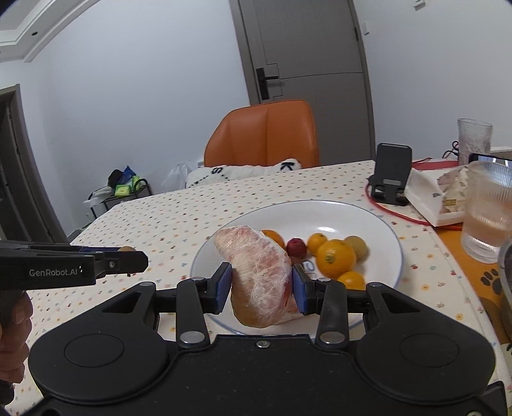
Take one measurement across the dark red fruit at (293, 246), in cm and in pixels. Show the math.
Actual size ≈ 2.3 cm
Opposite edges: (286, 245), (306, 250)
Size in the image = √((306 - 286)² + (250 - 245)²) = 21 px
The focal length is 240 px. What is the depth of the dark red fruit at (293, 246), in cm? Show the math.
Depth = focal length × actual size / size in the image = 240 × 2.3 / 21 = 26.3 cm
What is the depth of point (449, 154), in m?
0.50
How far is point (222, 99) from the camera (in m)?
1.59
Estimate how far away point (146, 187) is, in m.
1.86
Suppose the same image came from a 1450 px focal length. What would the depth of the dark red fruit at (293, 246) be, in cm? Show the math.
Depth = focal length × actual size / size in the image = 1450 × 2.3 / 21 = 158.8 cm
